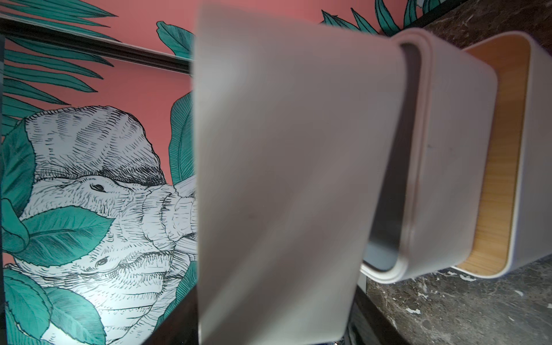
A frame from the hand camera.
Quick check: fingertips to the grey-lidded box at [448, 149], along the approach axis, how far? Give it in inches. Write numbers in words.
One inch

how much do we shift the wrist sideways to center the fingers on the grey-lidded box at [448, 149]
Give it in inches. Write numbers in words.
Right by three inches

